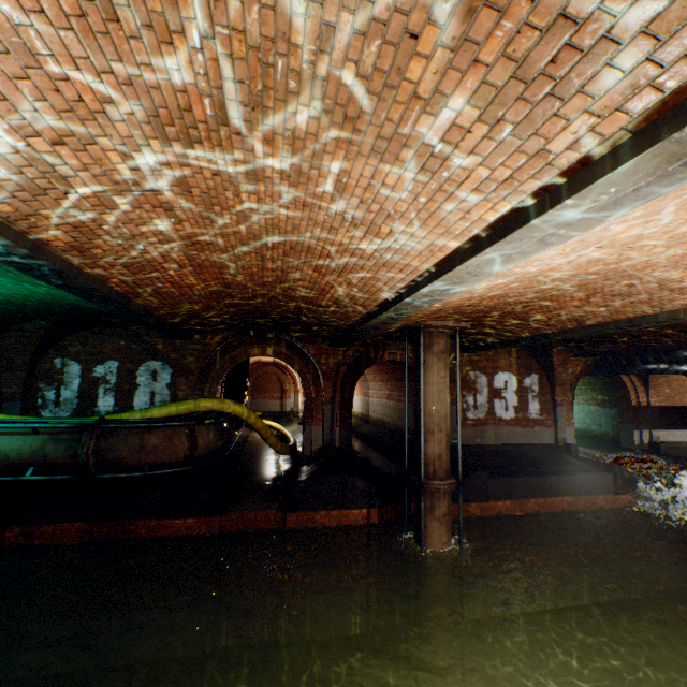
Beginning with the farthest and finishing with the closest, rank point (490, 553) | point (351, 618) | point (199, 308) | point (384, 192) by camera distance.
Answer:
point (490, 553) > point (351, 618) > point (199, 308) > point (384, 192)

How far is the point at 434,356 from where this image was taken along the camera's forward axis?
945 centimetres

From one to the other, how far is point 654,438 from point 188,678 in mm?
19788

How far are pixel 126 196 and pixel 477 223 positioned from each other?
3.25 m

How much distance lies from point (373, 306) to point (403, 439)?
41.8 ft

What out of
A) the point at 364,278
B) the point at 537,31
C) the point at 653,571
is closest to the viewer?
the point at 537,31

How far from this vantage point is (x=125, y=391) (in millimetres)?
11531

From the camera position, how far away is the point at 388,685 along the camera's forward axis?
29.6 ft

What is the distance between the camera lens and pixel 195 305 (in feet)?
24.4

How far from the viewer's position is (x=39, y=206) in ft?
10.2

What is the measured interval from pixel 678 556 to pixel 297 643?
14.3 m

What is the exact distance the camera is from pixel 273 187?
314 centimetres

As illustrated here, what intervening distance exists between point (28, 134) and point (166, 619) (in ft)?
37.3

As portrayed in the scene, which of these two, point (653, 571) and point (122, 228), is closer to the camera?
point (122, 228)

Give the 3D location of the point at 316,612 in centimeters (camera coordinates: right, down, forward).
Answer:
(-79, 776, 991)

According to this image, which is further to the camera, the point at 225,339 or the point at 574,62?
the point at 225,339

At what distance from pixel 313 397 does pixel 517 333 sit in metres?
7.11

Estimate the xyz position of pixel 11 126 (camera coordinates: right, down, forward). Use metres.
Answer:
(-2.16, -1.41, 2.23)

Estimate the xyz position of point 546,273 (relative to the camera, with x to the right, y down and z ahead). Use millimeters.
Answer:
(3102, -1072, 5238)

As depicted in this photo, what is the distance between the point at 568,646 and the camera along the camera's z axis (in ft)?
34.2

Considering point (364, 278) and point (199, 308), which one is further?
point (199, 308)

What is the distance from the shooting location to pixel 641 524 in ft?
41.1
